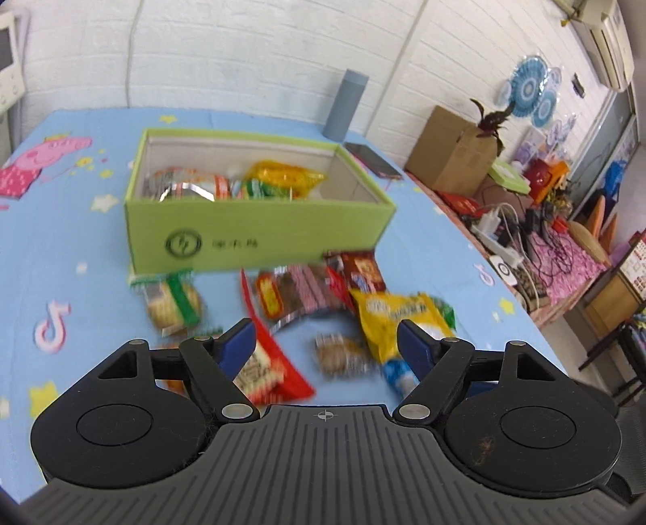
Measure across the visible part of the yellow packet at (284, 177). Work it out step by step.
Real span ≈ 9.1 cm
Edge pixels: (251, 167), (314, 187)
Apparent span = √((314 − 251)² + (187 − 167)²) = 66 px
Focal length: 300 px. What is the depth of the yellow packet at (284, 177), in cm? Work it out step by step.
Depth = focal length × real span ÷ apparent span = 300 × 9.1 ÷ 66 = 41.4 cm
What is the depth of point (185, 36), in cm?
46.8
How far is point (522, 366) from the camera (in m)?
0.075
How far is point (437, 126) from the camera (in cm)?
87.7
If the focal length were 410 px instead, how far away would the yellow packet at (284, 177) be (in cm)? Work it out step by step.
Depth = focal length × real span ÷ apparent span = 410 × 9.1 ÷ 66 = 56.5 cm
